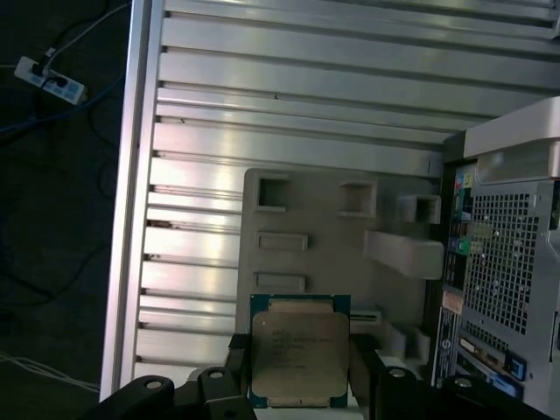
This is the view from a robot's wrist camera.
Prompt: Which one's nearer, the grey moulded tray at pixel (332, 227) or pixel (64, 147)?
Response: The grey moulded tray at pixel (332, 227).

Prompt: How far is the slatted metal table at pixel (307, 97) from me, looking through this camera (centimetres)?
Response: 40.1 cm.

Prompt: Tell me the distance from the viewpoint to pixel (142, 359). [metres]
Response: 0.405 m.

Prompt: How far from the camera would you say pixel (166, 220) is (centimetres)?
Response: 39.7 cm.

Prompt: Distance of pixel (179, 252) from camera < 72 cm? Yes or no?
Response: Yes.

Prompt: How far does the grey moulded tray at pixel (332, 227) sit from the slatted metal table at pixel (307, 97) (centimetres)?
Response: 15.3 cm.

